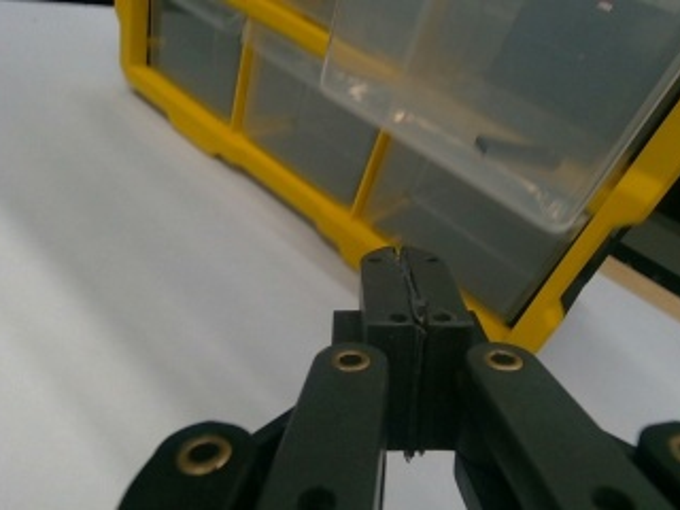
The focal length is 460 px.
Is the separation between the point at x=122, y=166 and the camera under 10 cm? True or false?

false

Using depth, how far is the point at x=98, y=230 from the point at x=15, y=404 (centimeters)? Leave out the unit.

11.1

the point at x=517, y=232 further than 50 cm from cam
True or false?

false

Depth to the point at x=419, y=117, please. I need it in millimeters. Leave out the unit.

241

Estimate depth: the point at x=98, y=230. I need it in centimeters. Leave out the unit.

26.2

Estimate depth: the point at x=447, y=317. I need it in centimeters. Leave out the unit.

8.4

